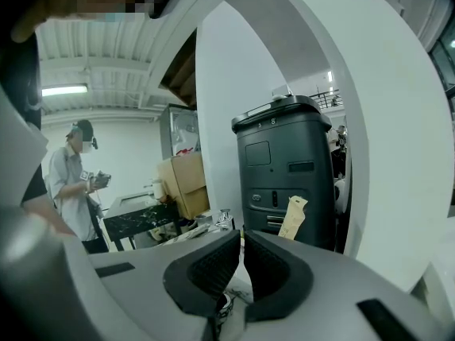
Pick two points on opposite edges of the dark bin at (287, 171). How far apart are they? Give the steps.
Real span ≈ 51.6 cm
Edge pixels: (240, 176), (333, 171)
Span in the image = √((333 − 240)² + (176 − 171)²) = 93 px
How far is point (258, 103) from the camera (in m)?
1.353
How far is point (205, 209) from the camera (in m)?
0.901
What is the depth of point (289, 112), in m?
0.519
